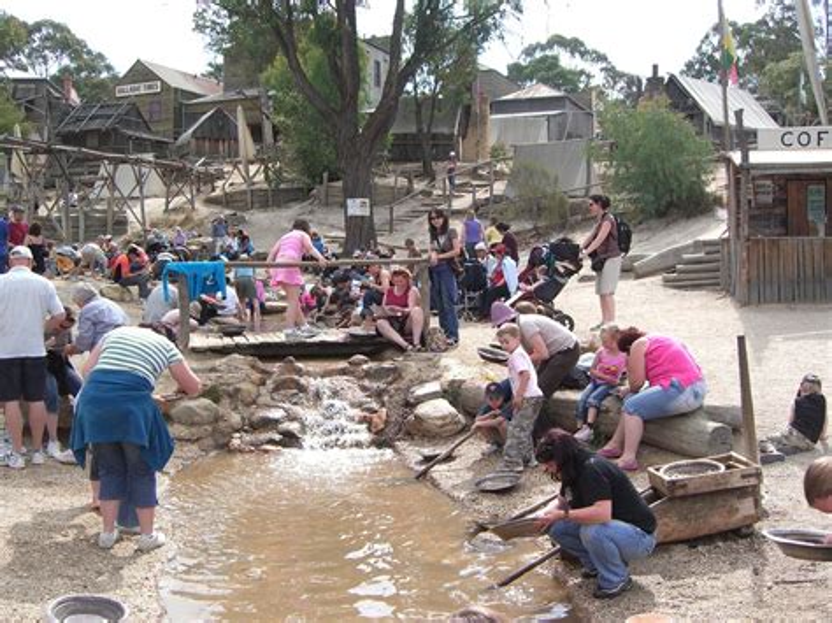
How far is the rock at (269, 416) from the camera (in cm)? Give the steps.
Opposite edges: (247, 419), (287, 414)
Real size ≈ 41.5 cm
Size in pixels = √((287 - 247)² + (419 - 414)²) = 40 px
Focal length ≈ 960 px
Depth = focal length · real size / size in pixels = 960 · 41.5 / 40 = 996.0 cm
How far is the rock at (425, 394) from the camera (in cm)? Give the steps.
Opposite edges: (407, 398), (441, 386)
Real size ≈ 38.2 cm
Size in pixels = √((441 - 407)² + (398 - 386)²) = 36 px
Depth = focal length · real size / size in pixels = 960 · 38.2 / 36 = 1018.7 cm
